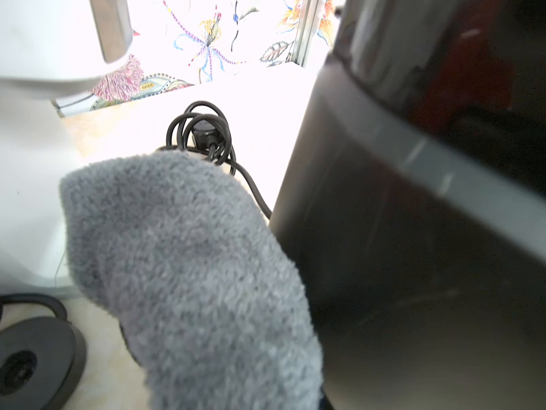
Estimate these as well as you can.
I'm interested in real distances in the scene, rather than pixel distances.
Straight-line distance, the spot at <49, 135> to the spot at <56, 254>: 0.087 m.
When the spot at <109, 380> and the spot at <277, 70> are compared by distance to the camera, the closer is the spot at <109, 380>.
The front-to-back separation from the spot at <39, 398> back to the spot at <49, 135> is 0.042 m.
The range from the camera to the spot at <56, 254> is 0.176 m.
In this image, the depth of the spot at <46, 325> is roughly 0.153 m.
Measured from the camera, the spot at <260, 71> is 0.513 m away.
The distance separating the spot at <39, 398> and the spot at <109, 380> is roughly 0.130 m.
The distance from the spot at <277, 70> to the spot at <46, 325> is 0.556 m.
